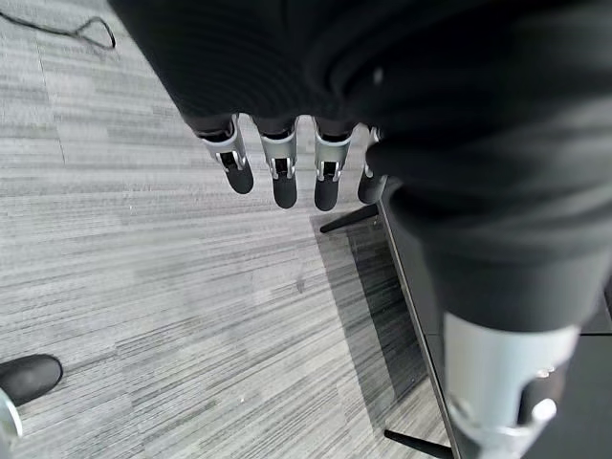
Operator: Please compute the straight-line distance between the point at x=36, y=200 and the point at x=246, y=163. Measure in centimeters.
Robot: Roughly 54.5 cm
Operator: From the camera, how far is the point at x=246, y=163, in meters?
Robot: Roughly 0.157 m
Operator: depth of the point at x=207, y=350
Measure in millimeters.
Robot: Roughly 619 mm
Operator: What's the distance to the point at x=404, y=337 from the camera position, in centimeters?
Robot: Roughly 106.9 cm
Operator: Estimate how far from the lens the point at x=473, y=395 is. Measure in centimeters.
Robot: Roughly 7.4 cm
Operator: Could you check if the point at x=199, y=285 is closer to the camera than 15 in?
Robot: Nope
